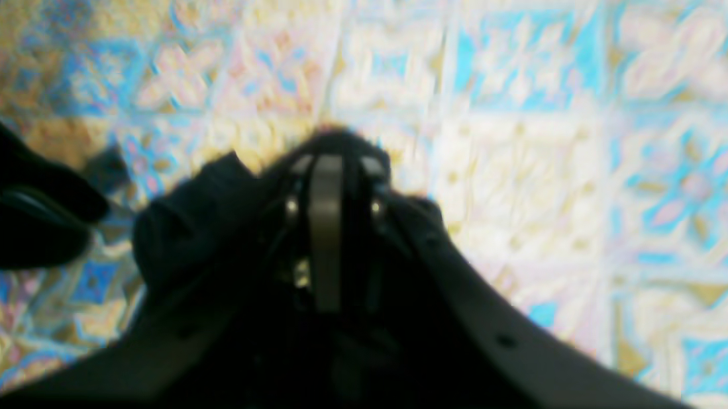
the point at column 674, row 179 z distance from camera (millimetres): 206
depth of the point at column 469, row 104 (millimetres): 242
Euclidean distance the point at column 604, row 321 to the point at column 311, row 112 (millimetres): 214
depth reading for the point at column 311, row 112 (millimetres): 261
